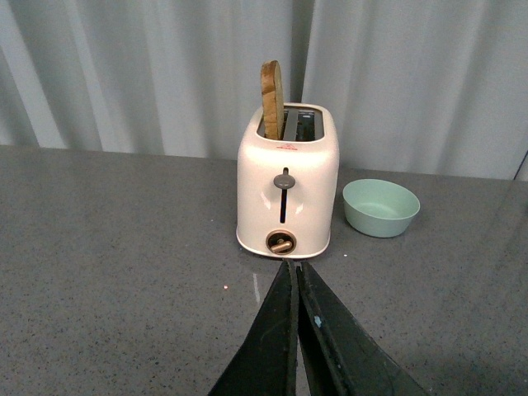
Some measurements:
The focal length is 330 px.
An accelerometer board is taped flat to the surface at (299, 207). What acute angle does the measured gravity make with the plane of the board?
0 deg
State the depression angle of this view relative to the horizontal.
30 deg
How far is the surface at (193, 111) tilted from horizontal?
83 deg
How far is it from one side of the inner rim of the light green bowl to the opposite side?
12.1 cm
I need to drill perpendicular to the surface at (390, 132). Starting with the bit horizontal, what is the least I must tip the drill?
7 deg
